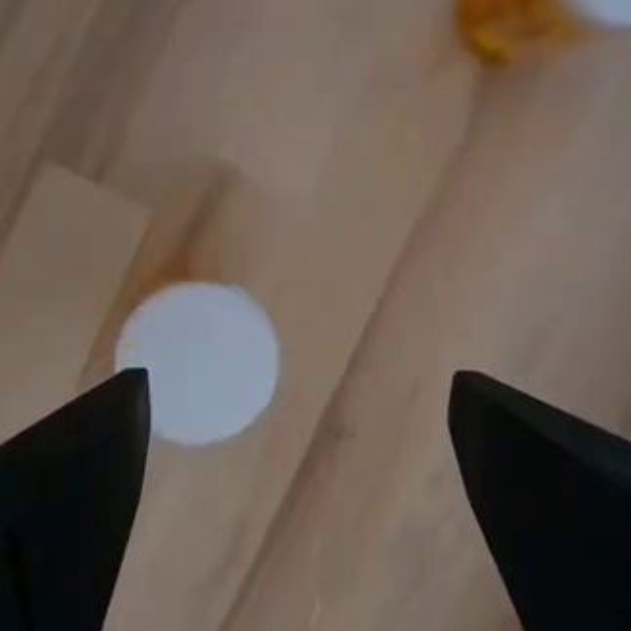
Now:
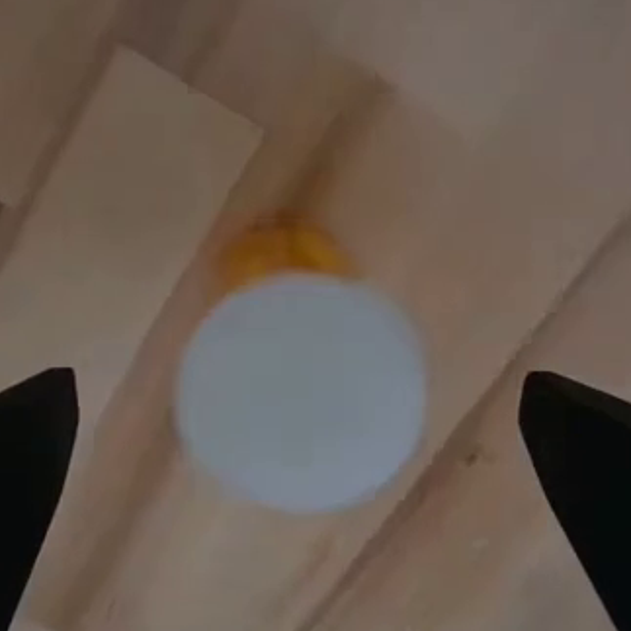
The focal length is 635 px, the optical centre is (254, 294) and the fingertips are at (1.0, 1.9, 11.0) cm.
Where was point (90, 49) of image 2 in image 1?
[26, 165]
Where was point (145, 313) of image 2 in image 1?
[77, 355]
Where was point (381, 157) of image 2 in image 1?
[238, 219]
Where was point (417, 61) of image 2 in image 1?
[255, 153]
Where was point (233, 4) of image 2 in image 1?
[125, 126]
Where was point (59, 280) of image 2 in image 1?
[9, 337]
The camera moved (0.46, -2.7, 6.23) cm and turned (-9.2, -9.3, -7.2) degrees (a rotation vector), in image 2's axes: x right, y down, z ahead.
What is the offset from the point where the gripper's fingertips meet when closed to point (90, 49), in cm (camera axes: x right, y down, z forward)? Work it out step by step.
Same point in image 1: (26, 165)
Lens distortion: small
Corrected for the turn = (26, 165) rotated by (9.2, 9.3, 7.2) degrees = (153, 40)
Shift in x = 153 - 90 = 63 px
Pixels from centre = 153 - 254 = -101 px
Depth = (focal length * move right - pixels from centre * move ahead) / shift = (635 * 0.46 - (-101) * 6.23) / 63 = (292.1 - (-629.23)) / 63 = 921.33 / 63 = 14.6 cm
Right of the camera = (x - centre x) * depth / focal length = (90 - 254) * 14.6 / 635 = -3.8 cm
Down from the camera = (y - centre y) * depth / focal length = (49 - 294) * 14.6 / 635 = -5.6 cm
Offset = (right, down, depth) - fingertips = (-3.8, -5.6, 14.6) - (1.0, 1.9, 11.0) = (-4.8, -7.5, 3.6) cm
Would closing now pinch that exact spot? no
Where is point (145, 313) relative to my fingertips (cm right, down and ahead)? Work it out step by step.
Same point in image 1: (77, 355)
Lens distortion: small
Corrected for the turn = (77, 355) rotated by (9.2, 9.3, 7.2) degrees = (184, 237)
Shift in y = 237 - 313 = -76 px
Pixels from centre = 237 - 294 = -57 px
Depth = (focal length * move down - pixels from centre * move ahead) / shift = (635 * (-2.7) - (-57) * 6.23) / (-76) = (-1714.5 - (-355.11)) / (-76) = -1359.39 / (-76) = 17.9 cm
Right of the camera = (x - centre x) * depth / focal length = (145 - 254) * 17.9 / 635 = -3.1 cm
Down from the camera = (y - centre y) * depth / focal length = (313 - 294) * 17.9 / 635 = 0.5 cm
Offset = (right, down, depth) - fingertips = (-3.1, 0.5, 17.9) - (1.0, 1.9, 11.0) = (-4.1, -1.4, 6.9) cm
Would closing now pinch that exact spot? no
